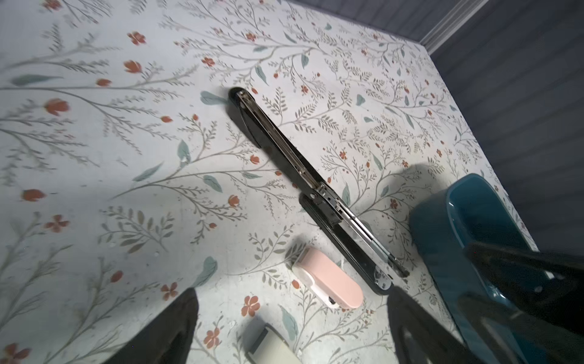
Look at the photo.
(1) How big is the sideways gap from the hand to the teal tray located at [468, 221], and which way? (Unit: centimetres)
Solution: right by 31.2
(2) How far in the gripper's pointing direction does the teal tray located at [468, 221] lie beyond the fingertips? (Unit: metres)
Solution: 0.227
